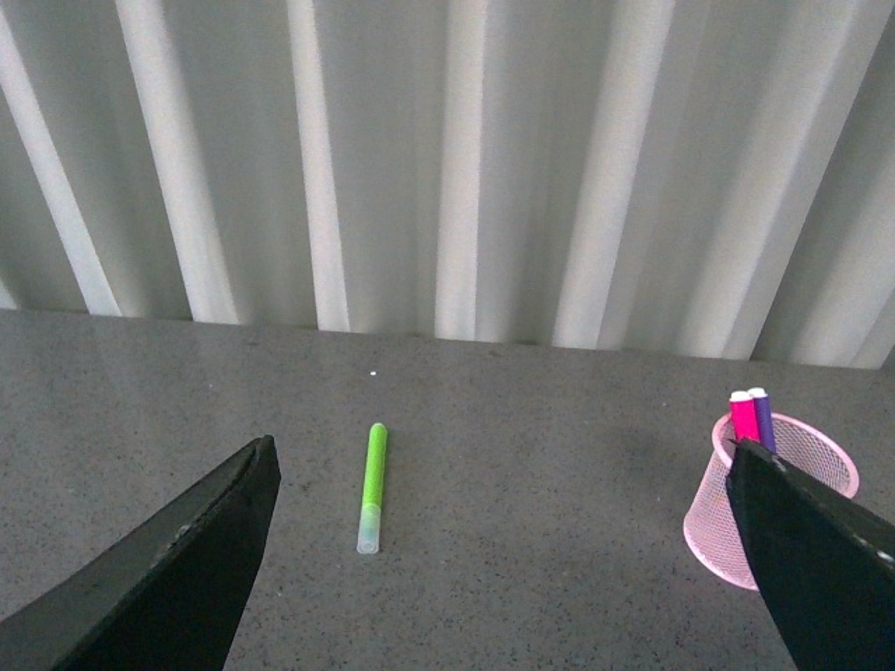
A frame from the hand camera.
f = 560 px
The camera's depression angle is 30°.
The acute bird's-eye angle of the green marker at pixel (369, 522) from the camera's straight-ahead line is 4°.
